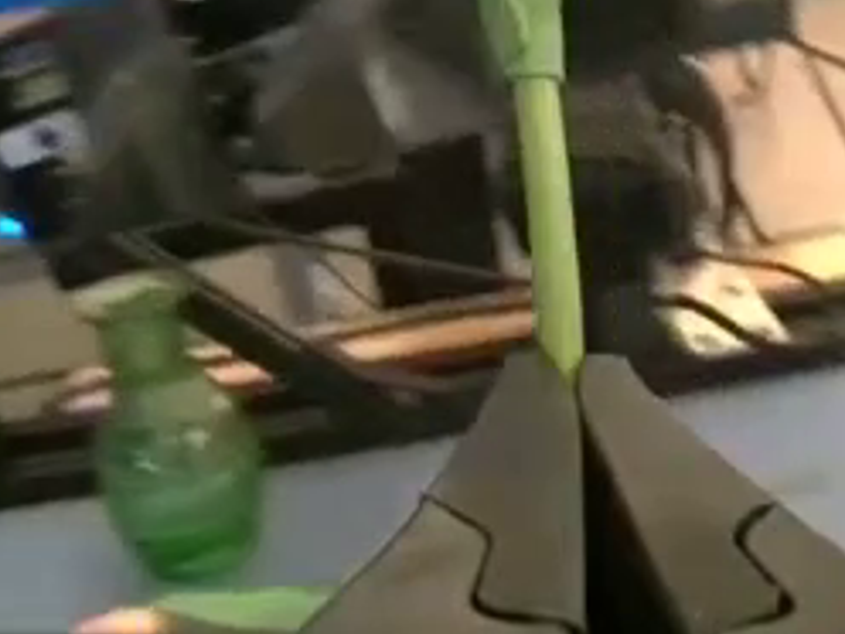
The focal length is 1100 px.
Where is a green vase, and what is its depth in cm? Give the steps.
Position in the image: (172, 438)
Edge pixels: (96, 440), (240, 416)
Size in pixels = sqrt((240 - 96)^2 + (440 - 416)^2) = 146 px
Real size: about 6.4 cm
Distance = focal length * real size / size in pixels = 1100 * 6.4 / 146 = 48.2 cm
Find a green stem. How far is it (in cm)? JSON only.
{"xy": [543, 151], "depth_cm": 12.0}
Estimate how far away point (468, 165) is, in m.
0.93
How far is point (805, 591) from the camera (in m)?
0.06
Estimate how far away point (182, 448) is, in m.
0.48
